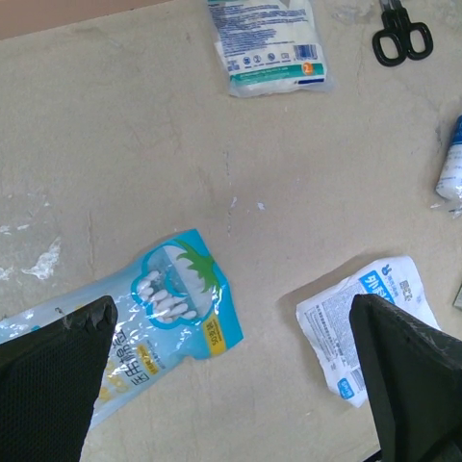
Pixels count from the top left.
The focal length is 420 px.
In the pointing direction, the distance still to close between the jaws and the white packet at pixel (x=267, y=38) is 0.238 m.
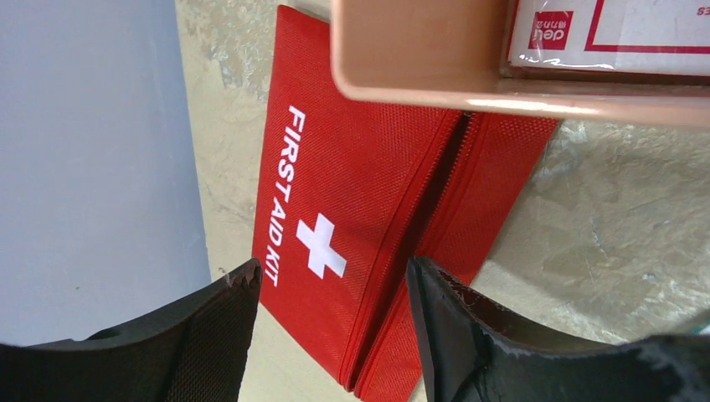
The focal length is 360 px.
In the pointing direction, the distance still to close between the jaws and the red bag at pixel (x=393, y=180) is 0.020 m.
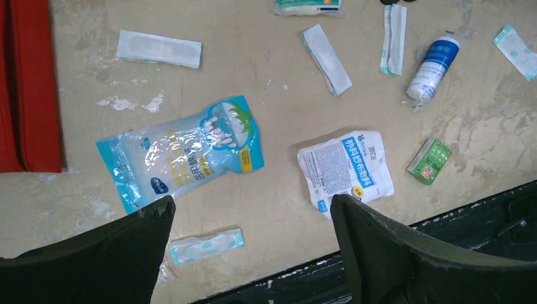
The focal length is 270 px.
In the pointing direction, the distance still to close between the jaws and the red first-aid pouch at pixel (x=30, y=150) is 0.108 m.
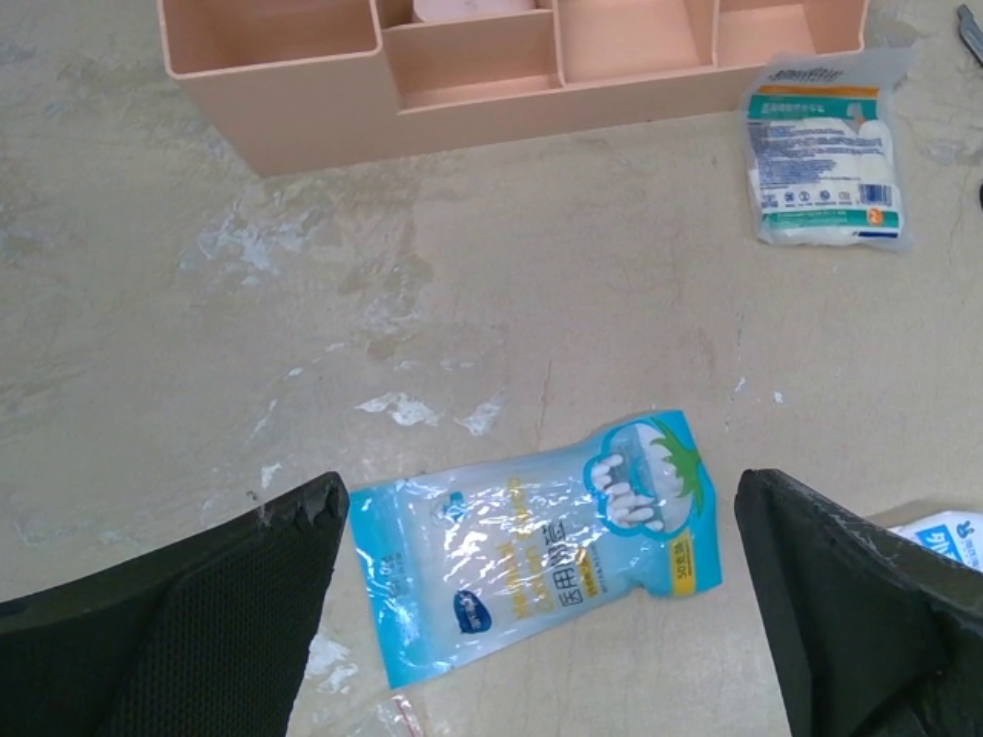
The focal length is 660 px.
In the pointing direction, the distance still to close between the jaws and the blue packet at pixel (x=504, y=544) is 0.070 m.
